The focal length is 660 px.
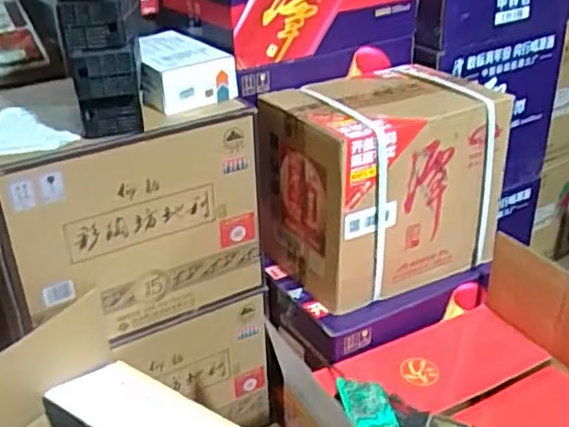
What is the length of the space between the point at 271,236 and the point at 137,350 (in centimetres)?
29.3

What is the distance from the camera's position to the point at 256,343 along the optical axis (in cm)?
114.4

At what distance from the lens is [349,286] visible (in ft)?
3.33

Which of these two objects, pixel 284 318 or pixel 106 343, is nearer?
pixel 106 343

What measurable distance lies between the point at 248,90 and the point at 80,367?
19.06 inches

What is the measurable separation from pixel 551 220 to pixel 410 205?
809mm

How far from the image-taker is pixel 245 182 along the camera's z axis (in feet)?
3.27

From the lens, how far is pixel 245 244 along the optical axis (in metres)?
1.04

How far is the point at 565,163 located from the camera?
1.56 metres

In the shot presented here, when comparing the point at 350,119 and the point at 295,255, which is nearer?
the point at 350,119

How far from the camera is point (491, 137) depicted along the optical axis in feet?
3.28

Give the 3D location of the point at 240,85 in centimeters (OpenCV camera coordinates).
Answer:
(-6.8, -19.7, 101.3)

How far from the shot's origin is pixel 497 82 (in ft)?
4.07

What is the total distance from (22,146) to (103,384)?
0.35 meters

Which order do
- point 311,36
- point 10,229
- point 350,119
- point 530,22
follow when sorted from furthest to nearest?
point 530,22
point 311,36
point 350,119
point 10,229

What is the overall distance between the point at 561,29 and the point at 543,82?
103 mm

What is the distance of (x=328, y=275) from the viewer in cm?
100.8

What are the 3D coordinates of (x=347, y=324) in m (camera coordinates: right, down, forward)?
(0.094, 0.166, 0.993)

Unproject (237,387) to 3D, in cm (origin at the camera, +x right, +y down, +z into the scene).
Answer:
(-8.2, 30.5, 115.4)

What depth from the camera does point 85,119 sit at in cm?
84.0

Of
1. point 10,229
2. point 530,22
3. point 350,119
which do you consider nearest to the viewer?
point 10,229

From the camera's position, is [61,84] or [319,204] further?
[61,84]

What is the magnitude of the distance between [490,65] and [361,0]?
0.29 metres
